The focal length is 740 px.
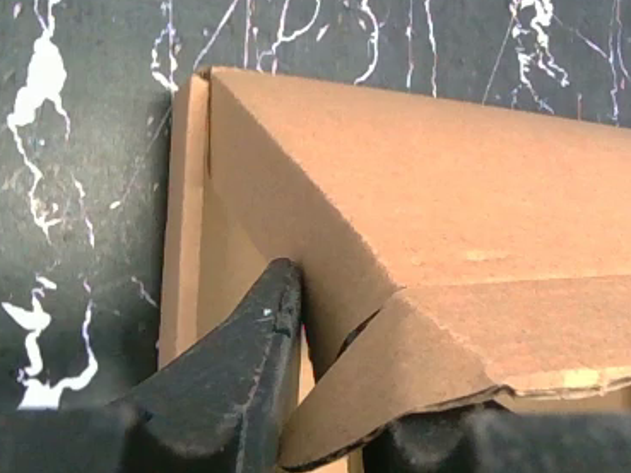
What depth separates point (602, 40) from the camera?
1.005 ft

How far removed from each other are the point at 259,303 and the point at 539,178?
7.6cm

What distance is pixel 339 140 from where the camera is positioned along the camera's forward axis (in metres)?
0.17

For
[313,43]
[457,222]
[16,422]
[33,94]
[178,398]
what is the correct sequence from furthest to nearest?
[313,43]
[33,94]
[457,222]
[178,398]
[16,422]

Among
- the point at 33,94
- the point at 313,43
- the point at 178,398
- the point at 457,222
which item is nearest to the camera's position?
the point at 178,398

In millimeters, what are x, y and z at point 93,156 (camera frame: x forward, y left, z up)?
(226, 68, 25)

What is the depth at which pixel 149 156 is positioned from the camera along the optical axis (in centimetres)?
23.2

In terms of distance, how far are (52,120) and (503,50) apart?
0.17 m

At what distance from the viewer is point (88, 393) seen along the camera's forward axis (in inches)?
8.77

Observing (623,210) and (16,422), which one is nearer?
(16,422)

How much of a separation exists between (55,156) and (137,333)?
5.9 cm

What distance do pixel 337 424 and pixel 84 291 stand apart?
5.89 inches

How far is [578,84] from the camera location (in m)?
0.30

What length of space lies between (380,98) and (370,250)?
0.14m

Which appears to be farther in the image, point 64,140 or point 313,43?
point 313,43

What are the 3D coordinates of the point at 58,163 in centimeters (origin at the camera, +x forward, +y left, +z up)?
(22.2, 7.7, 2.2)

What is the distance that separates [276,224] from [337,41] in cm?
12.4

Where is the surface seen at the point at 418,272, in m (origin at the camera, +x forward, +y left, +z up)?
(0.100, -0.014, -0.005)

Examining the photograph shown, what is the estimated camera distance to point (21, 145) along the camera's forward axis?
0.22 meters

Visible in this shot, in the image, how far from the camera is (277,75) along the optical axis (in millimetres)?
244

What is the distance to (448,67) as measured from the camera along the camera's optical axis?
276mm

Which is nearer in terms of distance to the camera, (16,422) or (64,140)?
(16,422)

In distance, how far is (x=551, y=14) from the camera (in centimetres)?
29.6
